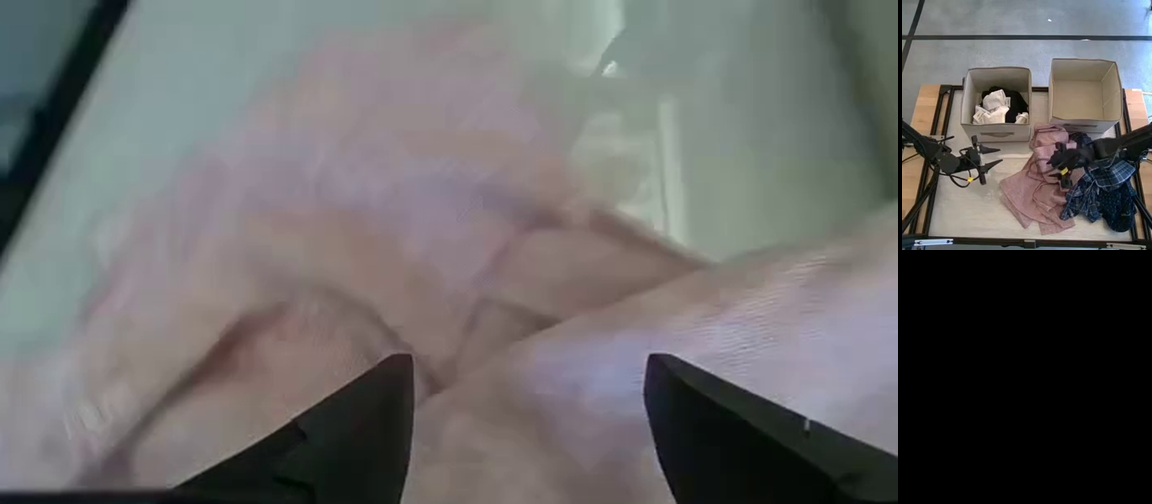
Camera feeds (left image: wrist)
How much space is there between your fingertips and the pink garment at (x=500, y=330)?
Answer:
11.0 centimetres
